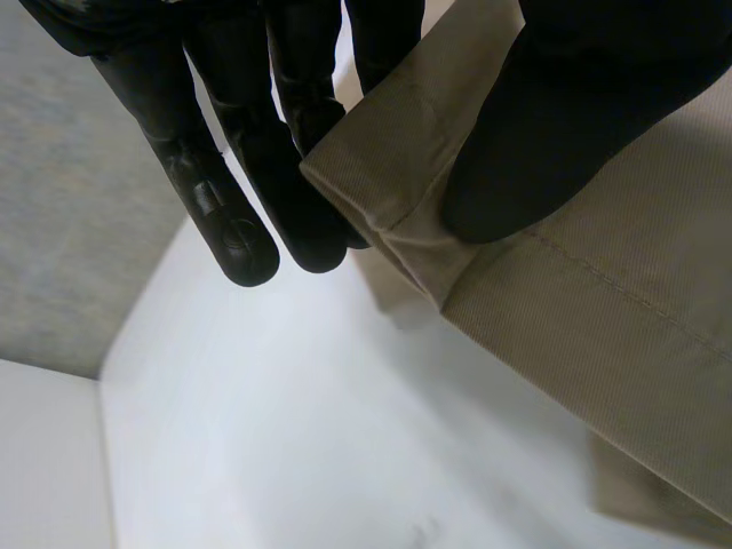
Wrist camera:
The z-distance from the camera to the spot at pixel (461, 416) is 0.22 metres.
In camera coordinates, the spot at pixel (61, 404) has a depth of 0.58 metres.
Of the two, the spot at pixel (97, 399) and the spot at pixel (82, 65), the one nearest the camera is the spot at pixel (82, 65).
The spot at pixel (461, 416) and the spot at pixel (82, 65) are 0.59 metres apart.
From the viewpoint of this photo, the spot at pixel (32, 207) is 0.56 metres away.
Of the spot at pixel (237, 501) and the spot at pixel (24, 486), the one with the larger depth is the spot at pixel (24, 486).
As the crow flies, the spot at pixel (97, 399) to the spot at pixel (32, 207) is 0.27 metres.
